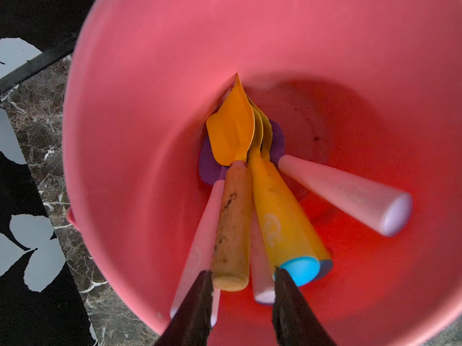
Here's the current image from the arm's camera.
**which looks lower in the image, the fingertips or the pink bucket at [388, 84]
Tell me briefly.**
The fingertips are lower in the image.

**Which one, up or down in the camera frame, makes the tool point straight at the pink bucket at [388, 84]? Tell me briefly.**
Up, toward the pink bucket.

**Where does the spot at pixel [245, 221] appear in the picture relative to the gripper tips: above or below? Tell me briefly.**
The spot at pixel [245, 221] appears above the gripper tips in the picture.

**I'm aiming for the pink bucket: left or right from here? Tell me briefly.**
I'm going with right.

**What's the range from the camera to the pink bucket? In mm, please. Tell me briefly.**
Estimated at 113 millimetres.

